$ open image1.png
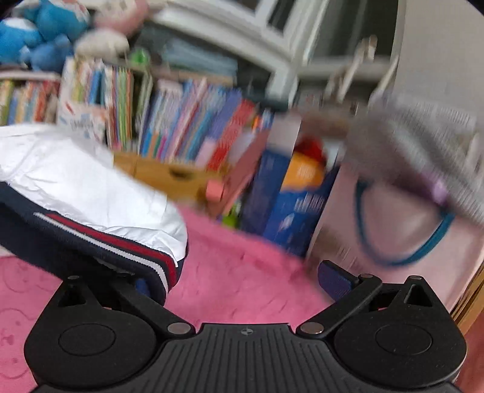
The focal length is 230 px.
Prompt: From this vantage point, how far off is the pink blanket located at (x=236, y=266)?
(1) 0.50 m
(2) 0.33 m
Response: (2)

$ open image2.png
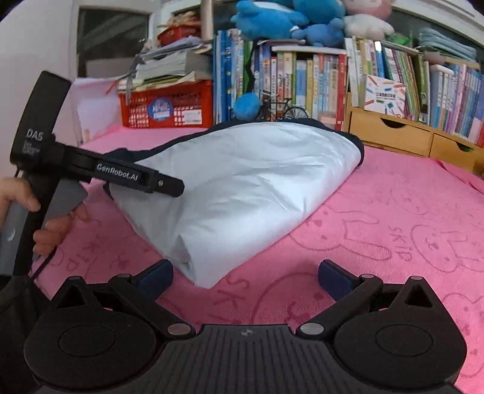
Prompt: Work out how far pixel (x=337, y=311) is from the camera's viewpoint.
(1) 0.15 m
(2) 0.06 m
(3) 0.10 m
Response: (2)

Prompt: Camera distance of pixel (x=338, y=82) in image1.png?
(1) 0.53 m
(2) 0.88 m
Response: (1)

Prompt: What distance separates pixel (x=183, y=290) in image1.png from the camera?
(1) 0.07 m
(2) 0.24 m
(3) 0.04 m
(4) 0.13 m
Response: (2)

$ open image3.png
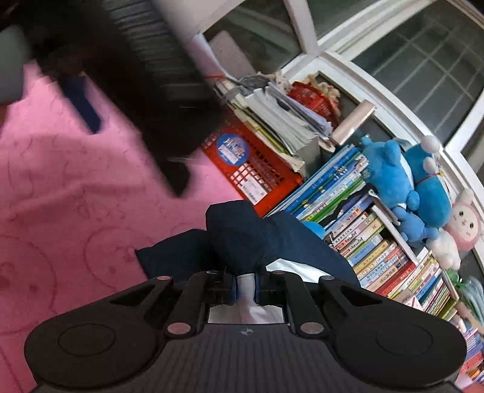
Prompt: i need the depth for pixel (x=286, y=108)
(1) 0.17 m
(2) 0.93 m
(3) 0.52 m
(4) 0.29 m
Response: (3)

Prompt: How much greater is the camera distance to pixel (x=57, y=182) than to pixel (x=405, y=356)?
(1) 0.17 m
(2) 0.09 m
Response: (2)

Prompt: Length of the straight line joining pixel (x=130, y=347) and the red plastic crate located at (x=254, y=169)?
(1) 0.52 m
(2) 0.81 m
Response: (1)

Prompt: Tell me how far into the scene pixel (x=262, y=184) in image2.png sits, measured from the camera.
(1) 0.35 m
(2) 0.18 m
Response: (2)

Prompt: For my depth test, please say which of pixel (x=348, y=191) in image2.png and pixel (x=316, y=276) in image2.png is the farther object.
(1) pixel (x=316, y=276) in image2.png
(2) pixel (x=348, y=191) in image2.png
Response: (2)

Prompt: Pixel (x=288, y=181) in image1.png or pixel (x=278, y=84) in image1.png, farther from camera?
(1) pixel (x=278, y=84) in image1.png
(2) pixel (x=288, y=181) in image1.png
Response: (1)

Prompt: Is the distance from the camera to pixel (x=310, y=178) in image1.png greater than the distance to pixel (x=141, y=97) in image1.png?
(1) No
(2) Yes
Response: (1)

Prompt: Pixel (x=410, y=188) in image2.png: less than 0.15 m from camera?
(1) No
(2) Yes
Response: (1)

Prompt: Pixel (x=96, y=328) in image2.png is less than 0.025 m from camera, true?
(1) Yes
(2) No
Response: (2)

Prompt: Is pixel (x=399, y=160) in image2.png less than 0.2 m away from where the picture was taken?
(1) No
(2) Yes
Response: (1)

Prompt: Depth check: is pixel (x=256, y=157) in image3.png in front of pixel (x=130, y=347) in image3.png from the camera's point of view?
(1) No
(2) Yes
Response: (1)

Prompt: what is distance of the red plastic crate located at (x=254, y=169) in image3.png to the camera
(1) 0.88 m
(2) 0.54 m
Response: (2)

